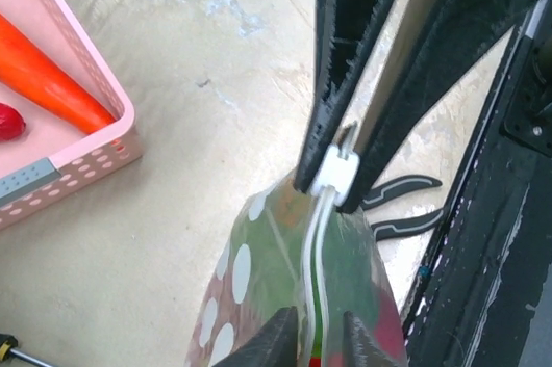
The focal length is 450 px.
1. remaining gripper advance to the orange carrot? Say it as you would aloud.
twenty-six centimetres
2. how much to nudge the hand left or right for the orange carrot
Say it as you would aloud.
left: twenty-five centimetres
3. Is the zipper within a radius of 6 centimetres around the gripper fingertips? (yes/no)
yes
